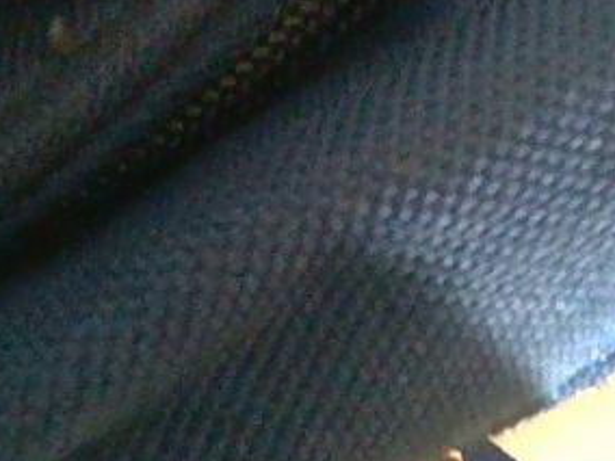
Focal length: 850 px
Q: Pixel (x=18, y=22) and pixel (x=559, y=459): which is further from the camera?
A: pixel (x=559, y=459)
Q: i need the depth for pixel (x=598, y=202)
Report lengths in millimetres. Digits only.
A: 59
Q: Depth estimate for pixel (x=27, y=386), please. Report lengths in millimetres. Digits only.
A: 57
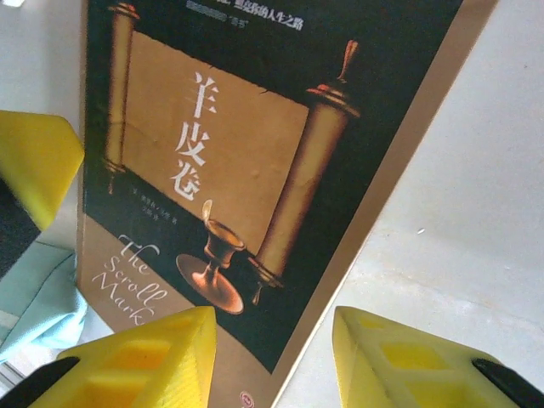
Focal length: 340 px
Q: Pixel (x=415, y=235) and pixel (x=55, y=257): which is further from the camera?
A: pixel (x=55, y=257)
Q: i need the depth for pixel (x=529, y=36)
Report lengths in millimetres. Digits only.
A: 82
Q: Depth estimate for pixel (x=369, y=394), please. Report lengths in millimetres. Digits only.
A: 63
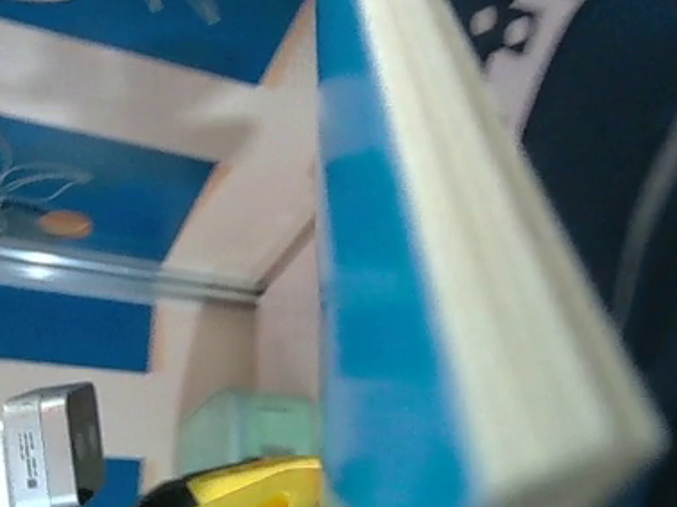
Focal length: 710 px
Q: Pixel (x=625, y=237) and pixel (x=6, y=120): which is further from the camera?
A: pixel (x=6, y=120)
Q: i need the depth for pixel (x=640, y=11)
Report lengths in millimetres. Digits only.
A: 303
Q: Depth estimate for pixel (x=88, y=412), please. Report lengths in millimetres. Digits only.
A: 266
